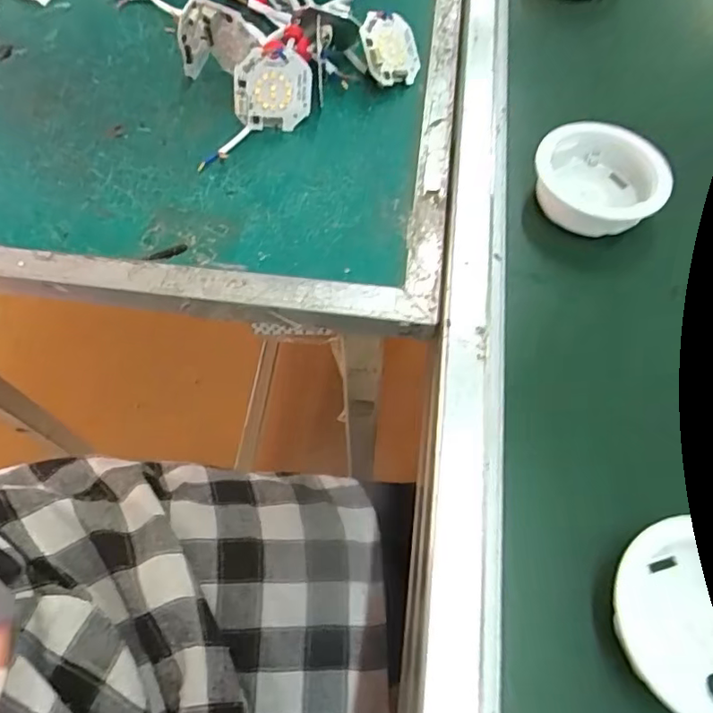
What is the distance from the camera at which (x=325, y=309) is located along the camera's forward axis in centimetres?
30.8

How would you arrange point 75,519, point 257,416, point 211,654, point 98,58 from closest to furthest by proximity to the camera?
point 211,654, point 75,519, point 98,58, point 257,416

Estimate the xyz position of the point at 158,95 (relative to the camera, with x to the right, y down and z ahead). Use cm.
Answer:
(-14.0, -18.4, 39.3)

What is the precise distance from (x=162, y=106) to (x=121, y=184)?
2.99 inches

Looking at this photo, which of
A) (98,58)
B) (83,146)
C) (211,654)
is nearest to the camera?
(211,654)

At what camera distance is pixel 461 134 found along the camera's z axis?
0.35 metres

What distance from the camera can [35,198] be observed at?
34.7cm

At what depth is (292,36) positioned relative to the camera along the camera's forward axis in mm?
385

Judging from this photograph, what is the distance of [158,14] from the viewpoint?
0.43 m

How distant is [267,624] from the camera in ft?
1.16

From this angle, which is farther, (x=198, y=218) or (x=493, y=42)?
(x=493, y=42)

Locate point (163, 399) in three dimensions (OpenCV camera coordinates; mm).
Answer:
(-396, 89, 1145)

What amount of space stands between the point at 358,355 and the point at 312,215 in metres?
0.11

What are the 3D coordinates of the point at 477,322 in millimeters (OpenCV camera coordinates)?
(61, -17, 280)

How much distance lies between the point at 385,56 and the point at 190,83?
0.458ft

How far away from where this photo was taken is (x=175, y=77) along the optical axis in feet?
1.31

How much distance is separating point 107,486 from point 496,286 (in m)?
0.27

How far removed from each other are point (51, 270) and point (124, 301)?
0.141 feet

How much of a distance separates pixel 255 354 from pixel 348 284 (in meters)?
0.82

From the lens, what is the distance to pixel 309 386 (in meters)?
1.11

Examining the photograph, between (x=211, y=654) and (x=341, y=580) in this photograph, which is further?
(x=341, y=580)

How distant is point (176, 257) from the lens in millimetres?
326

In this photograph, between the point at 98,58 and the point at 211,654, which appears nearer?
the point at 211,654
